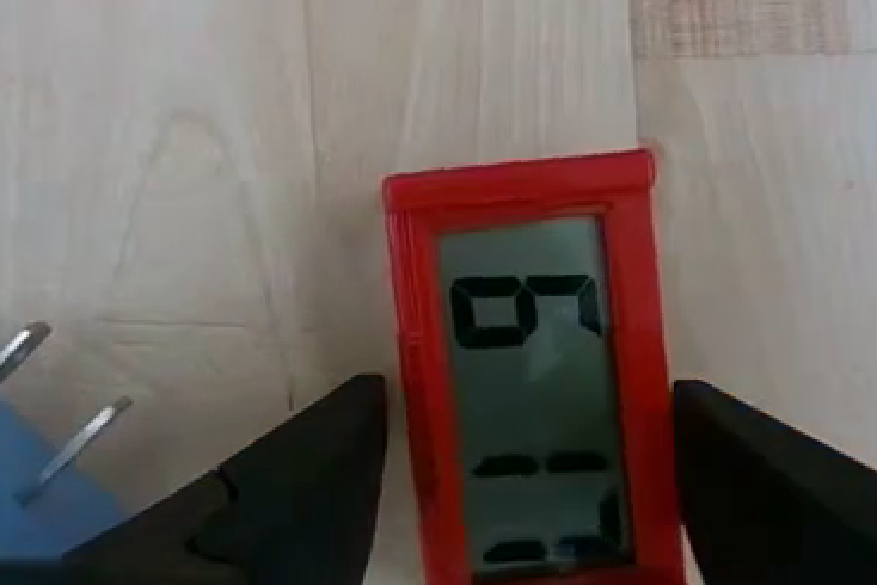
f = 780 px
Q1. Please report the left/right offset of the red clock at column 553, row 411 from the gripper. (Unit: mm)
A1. right 2 mm

